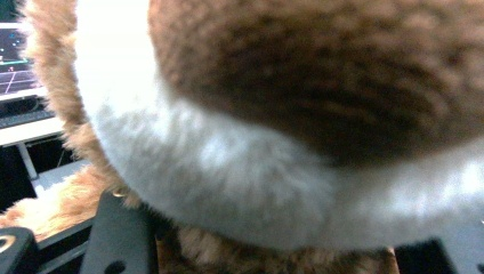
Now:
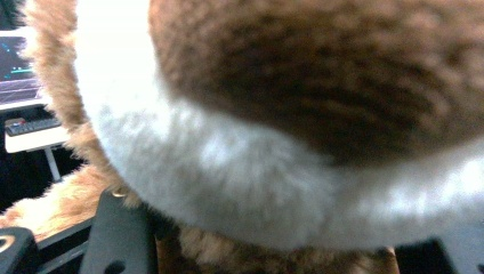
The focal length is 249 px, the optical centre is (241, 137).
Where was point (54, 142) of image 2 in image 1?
[32, 136]
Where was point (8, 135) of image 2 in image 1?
out of view
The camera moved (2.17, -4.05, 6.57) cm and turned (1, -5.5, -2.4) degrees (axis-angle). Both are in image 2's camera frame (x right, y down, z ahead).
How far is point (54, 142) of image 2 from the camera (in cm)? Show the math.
In image 1: (32, 136)
Lens distortion: small
Corrected for the turn = (32, 136) rotated by (-1, 5.5, 2.4) degrees = (70, 133)
Parallax in x = 70 − 54 = 16 px
Pixels from centre = 70 − 241 = -171 px
Depth = (focal length × move right − pixels from centre × move ahead) / parallax = (249 × 2.17 − (-171) × 6.57) / 16 = (540.33 − (-1123.47)) / 16 = 1663.8 / 16 = 104.0 cm
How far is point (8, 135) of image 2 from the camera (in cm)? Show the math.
In image 1: out of view, so can't triangulate
Depth ≈ 108.2 cm
